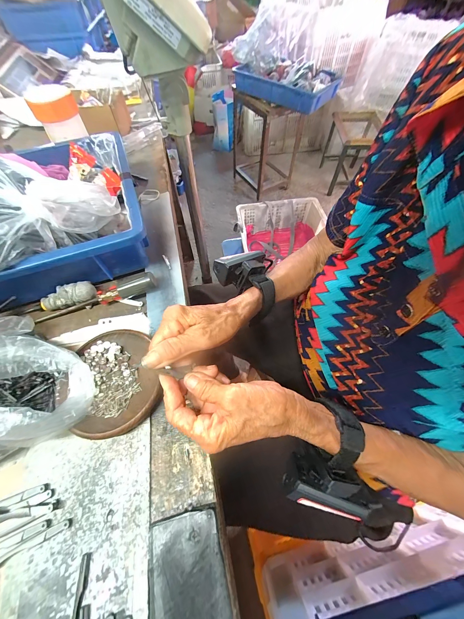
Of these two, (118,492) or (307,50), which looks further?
(307,50)

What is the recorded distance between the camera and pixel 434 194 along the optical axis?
16.3 cm

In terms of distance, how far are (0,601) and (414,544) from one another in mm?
561

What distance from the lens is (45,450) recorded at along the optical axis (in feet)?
0.778

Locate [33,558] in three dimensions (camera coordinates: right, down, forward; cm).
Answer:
(-16.8, 21.1, 19.7)

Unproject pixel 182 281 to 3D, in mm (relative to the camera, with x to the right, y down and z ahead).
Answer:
(-72, -41, 337)

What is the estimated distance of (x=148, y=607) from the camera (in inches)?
7.08

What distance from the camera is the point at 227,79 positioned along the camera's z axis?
1736 mm

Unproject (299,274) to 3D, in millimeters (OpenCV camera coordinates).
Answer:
(95, -49, 327)

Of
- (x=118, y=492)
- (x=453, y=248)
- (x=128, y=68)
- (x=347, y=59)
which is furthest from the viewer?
(x=347, y=59)

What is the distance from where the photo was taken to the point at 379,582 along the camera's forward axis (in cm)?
32.5

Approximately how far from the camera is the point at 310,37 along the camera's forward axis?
1096 mm

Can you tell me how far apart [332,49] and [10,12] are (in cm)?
132.9

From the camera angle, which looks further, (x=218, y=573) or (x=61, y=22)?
(x=61, y=22)

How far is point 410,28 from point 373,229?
189.0 centimetres

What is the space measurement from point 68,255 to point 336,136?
69.29 inches

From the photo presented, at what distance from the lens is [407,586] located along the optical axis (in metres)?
0.312

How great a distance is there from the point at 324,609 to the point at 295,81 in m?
1.487

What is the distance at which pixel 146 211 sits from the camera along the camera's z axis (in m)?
0.413

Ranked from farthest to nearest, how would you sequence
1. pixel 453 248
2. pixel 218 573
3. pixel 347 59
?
pixel 347 59 > pixel 218 573 > pixel 453 248

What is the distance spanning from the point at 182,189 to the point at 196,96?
0.758 m

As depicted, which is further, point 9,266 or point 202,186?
point 202,186

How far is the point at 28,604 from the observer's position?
184 millimetres
